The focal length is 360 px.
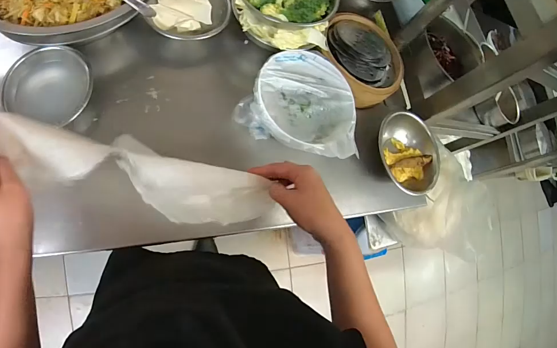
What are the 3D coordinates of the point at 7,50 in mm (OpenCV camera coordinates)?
(-468, -249, 480)

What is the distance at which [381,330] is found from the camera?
0.383 meters

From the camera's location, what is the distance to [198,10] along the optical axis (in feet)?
1.865

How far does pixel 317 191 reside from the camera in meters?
0.432

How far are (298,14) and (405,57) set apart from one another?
0.329 metres

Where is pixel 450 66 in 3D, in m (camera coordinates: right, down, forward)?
(0.418, -0.249, 0.728)

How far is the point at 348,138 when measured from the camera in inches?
21.84

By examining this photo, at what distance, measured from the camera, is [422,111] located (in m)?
0.674

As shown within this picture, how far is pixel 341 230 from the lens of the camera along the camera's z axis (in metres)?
0.409

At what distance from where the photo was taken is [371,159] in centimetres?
66.6

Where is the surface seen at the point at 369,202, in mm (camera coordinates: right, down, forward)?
(168, 47, 631)

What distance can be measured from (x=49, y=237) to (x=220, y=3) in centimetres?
49.4

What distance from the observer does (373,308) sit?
39.1 cm

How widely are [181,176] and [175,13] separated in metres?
0.311

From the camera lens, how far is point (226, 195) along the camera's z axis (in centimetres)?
46.0
